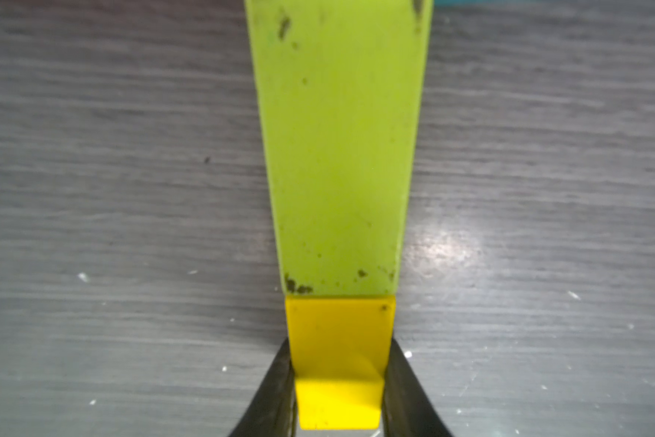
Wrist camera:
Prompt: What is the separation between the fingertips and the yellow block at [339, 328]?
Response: 0.032 m.

